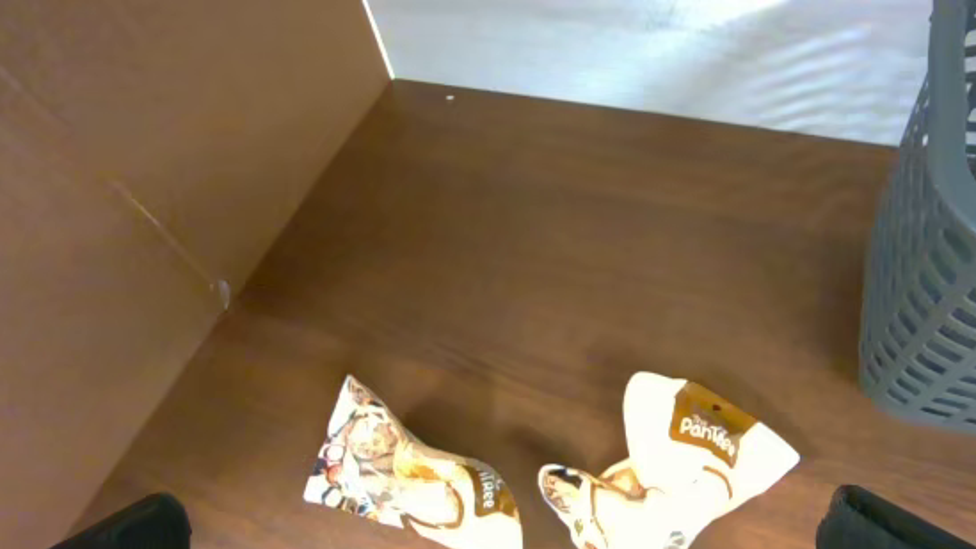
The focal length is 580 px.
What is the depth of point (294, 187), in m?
0.73
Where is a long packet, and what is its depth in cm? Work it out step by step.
Pixel: (420, 489)
Edges: (328, 438), (516, 509)
Apparent size = sqrt((516 - 328)^2 + (509 - 438)^2) = 201 px
Actual size: about 17.8 cm
Distance = focal length * actual size / apparent size = 580 * 17.8 / 201 = 51.4 cm
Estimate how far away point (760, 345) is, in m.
0.56
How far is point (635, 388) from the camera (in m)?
0.49
